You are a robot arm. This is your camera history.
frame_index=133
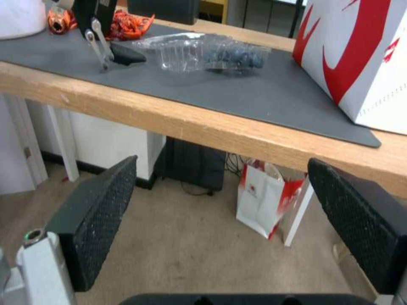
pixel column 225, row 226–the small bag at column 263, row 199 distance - 26 centimetres.
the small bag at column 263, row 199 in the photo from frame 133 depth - 110 centimetres.
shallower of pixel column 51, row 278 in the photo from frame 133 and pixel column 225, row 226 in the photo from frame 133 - Pixel column 51, row 278 in the photo from frame 133.
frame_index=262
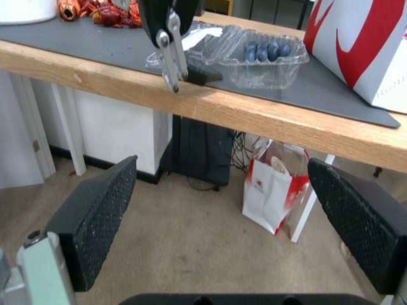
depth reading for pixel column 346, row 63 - 34 centimetres.
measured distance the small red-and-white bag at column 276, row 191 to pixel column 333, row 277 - 46 centimetres.
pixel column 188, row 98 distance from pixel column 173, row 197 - 106 centimetres.
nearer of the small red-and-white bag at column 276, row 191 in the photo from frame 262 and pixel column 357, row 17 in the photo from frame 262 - Pixel column 357, row 17 in the photo from frame 262.
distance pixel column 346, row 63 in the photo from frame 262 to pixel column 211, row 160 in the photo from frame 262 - 107 centimetres.
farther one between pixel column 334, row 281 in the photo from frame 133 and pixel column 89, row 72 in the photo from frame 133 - Pixel column 334, row 281 in the photo from frame 133.
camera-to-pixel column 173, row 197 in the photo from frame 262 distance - 127 centimetres.
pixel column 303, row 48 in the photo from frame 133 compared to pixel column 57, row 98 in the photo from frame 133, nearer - Pixel column 57, row 98 in the photo from frame 133.
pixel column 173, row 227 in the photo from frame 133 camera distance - 116 centimetres.
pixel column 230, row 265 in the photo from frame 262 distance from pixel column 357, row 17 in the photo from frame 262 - 93 centimetres.
